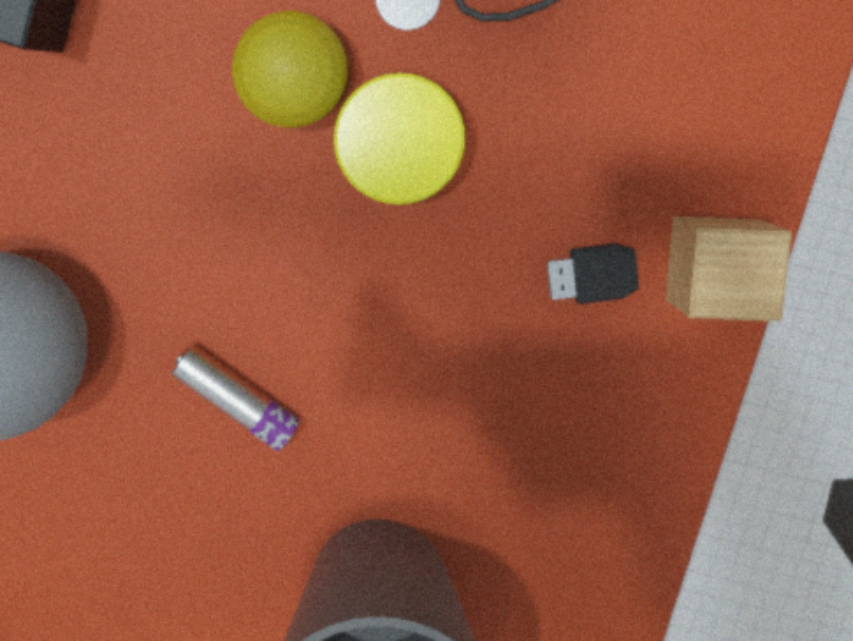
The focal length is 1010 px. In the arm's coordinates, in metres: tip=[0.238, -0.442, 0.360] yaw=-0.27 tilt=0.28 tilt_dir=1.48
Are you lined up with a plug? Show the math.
Plug: pixel (595, 273)
Going straight down, the gripper lands at: (335, 177)
Error right in the image ~ 0.094 m
Error up in the image ~ -0.036 m
Image right, in the arm's axes = (cos(yaw), sin(yaw)) = (cos(-0.27), sin(-0.27)) = (0.964, -0.267)
Image up, in the arm's axes = (-sin(yaw), cos(yaw)) = (0.267, 0.964)
Move = error right * image right + error up * image up = 0.094 * (0.964, -0.267) + (-0.036) * (0.267, 0.964) = (0.081, -0.060) m
Goal = tip + move = (0.238, -0.442) + (0.081, -0.060) = (0.319, -0.502) m
Distance to move = sqrt(0.081**2 + (-0.060)**2) = 0.101 m
Lined up (within 0.02 m)? 0.101 >= 0.02, so no
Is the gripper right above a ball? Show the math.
Ball: pixel (289, 69)
Going straight down, the gripper lands at: (335, 177)
Error right in the image ~ -0.013 m
Error up in the image ~ 0.039 m
Image right, in the arm's axes = (cos(yaw), sin(yaw)) = (cos(-0.27), sin(-0.27)) = (0.964, -0.267)
Image up, in the arm's axes = (-sin(yaw), cos(yaw)) = (0.267, 0.964)
Move = error right * image right + error up * image up = -0.013 * (0.964, -0.267) + 0.039 * (0.267, 0.964) = (-0.002, 0.041) m
Goal = tip + move = (0.238, -0.442) + (-0.002, 0.041) = (0.236, -0.401) m
Distance to move = sqrt((-0.002)**2 + 0.041**2) = 0.041 m
Lined up (within 0.02 m)? 0.041 >= 0.02, so no
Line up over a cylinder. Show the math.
Cylinder: pixel (400, 138)
Going straight down, the gripper lands at: (335, 177)
Error right in the image ~ 0.024 m
Error up in the image ~ 0.016 m
Image right, in the arm's axes = (cos(yaw), sin(yaw)) = (cos(-0.27), sin(-0.27)) = (0.964, -0.267)
Image up, in the arm's axes = (-sin(yaw), cos(yaw)) = (0.267, 0.964)
Move = error right * image right + error up * image up = 0.024 * (0.964, -0.267) + 0.016 * (0.267, 0.964) = (0.027, 0.009) m
Goal = tip + move = (0.238, -0.442) + (0.027, 0.009) = (0.265, -0.433) m
Distance to move = sqrt(0.027**2 + 0.009**2) = 0.028 m
Lined up already (within 0.02 m)? 0.028 >= 0.02, so no
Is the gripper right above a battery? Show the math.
Battery: pixel (234, 397)
Going straight down, the gripper lands at: (335, 177)
Error right in the image ~ -0.038 m
Error up in the image ~ -0.080 m
Image right, in the arm's axes = (cos(yaw), sin(yaw)) = (cos(-0.27), sin(-0.27)) = (0.964, -0.267)
Image up, in the arm's axes = (-sin(yaw), cos(yaw)) = (0.267, 0.964)
Move = error right * image right + error up * image up = -0.038 * (0.964, -0.267) + (-0.080) * (0.267, 0.964) = (-0.058, -0.067) m
Goal = tip + move = (0.238, -0.442) + (-0.058, -0.067) = (0.180, -0.509) m
Distance to move = sqrt((-0.058)**2 + (-0.067)**2) = 0.089 m
Lined up (within 0.02 m)? 0.089 >= 0.02, so no
